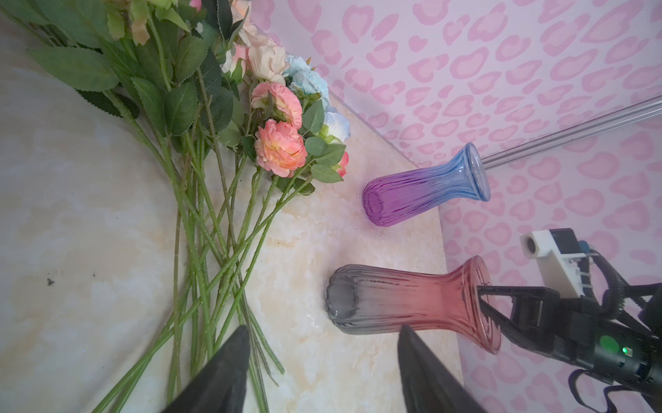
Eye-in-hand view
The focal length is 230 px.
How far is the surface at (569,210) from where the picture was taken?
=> about 64.2 cm
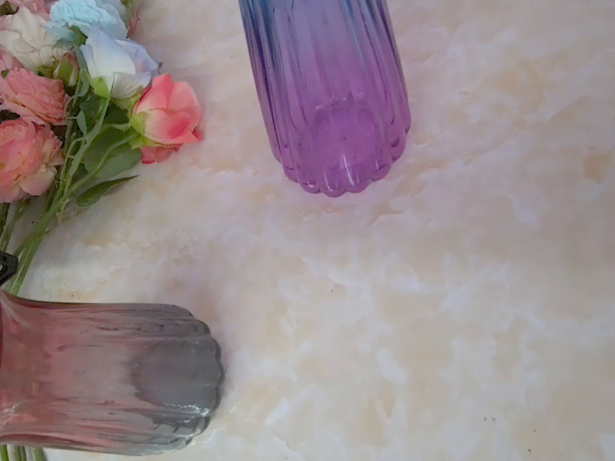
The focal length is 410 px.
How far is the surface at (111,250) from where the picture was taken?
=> about 36.9 cm
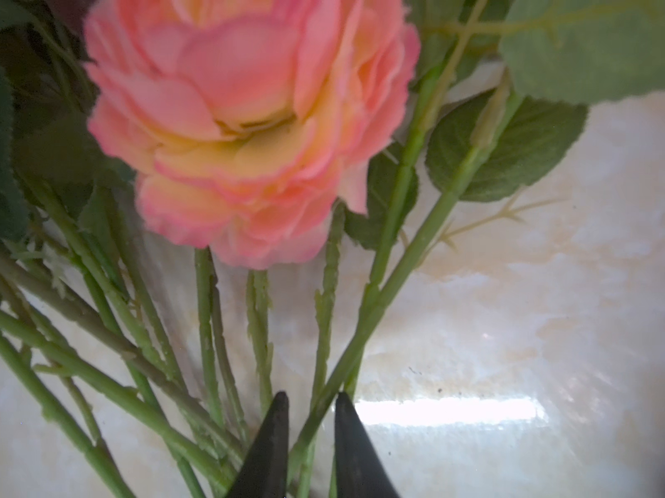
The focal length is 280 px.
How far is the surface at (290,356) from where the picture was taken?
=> about 13.2 cm
